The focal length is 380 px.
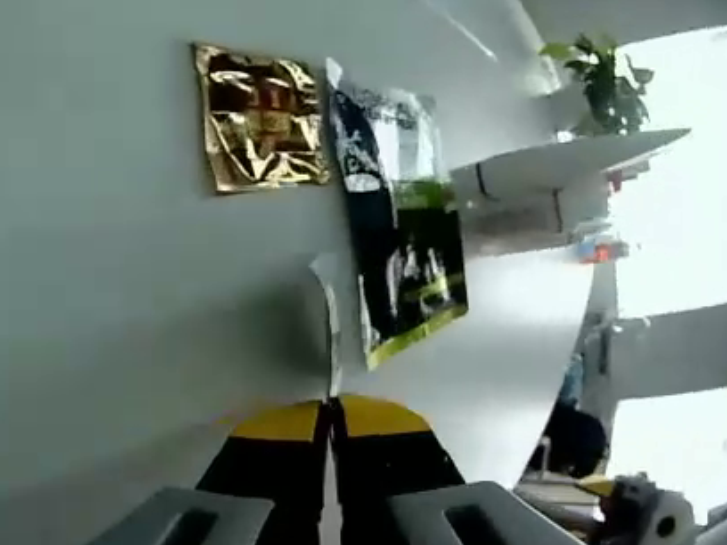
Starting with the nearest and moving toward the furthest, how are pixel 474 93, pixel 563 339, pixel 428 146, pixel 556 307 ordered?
pixel 428 146 < pixel 474 93 < pixel 556 307 < pixel 563 339

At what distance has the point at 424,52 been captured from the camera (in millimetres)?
273

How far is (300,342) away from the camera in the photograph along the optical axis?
0.152m

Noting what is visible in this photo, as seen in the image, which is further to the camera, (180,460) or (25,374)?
(180,460)

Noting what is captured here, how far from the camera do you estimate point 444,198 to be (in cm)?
25.1

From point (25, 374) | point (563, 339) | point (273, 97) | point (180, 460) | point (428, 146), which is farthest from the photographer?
point (563, 339)

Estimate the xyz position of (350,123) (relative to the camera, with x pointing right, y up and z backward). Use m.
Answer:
(-0.006, 0.075, -0.180)

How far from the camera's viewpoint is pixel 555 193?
208 millimetres

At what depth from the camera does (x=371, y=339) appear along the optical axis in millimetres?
186

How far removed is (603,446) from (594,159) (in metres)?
1.669

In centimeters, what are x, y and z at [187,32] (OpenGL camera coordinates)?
(-6.7, 9.1, -11.2)

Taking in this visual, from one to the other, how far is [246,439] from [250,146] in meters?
0.103

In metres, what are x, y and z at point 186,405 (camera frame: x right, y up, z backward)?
(-0.057, -0.046, -0.111)

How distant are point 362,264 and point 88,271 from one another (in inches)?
4.80

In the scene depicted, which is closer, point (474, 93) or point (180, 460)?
point (180, 460)

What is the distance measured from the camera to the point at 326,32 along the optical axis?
0.579ft

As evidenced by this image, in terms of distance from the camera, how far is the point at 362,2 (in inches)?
8.20

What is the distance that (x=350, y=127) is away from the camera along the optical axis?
0.589ft

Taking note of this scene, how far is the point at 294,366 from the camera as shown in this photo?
0.149 meters

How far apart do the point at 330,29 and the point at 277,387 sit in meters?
0.186

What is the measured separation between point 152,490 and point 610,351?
2.740 m

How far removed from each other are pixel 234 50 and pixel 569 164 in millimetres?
192
